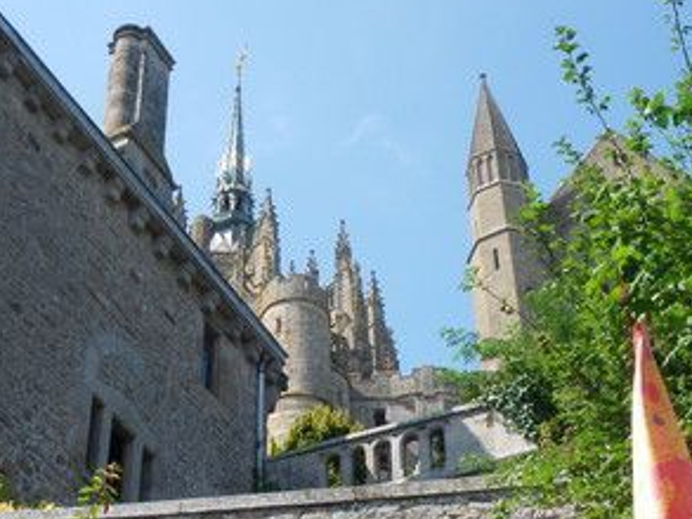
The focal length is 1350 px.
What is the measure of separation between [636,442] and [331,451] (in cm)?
2011

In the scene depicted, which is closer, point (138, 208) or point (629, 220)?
point (629, 220)

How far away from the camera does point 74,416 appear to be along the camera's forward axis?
15065mm

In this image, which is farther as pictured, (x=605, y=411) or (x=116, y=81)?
(x=116, y=81)

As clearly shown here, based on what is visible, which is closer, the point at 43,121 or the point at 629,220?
the point at 629,220

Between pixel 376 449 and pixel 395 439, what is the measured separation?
0.74 metres

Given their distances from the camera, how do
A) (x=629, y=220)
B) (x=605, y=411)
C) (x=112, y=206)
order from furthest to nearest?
(x=112, y=206), (x=605, y=411), (x=629, y=220)

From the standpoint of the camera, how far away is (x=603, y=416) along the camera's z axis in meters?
9.65

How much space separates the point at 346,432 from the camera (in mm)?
28063

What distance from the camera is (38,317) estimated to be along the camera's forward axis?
48.8ft

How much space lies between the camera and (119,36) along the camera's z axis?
21813 millimetres

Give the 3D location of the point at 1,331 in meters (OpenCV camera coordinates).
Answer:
(-3.64, 0.76, 14.09)

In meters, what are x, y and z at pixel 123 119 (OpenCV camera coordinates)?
(-3.45, -2.18, 20.90)

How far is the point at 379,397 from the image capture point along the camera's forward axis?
161 feet

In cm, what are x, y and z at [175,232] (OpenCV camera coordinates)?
(-230, -37, 1819)

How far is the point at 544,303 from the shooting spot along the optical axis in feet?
40.9

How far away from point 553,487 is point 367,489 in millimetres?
1336

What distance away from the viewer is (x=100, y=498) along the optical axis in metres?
6.56

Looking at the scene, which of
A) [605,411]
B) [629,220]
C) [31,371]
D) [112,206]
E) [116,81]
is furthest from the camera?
[116,81]

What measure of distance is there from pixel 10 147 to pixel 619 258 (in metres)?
10.00

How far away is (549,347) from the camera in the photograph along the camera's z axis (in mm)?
11029

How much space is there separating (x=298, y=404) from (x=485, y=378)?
30134 millimetres

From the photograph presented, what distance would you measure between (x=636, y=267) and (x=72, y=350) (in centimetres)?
875
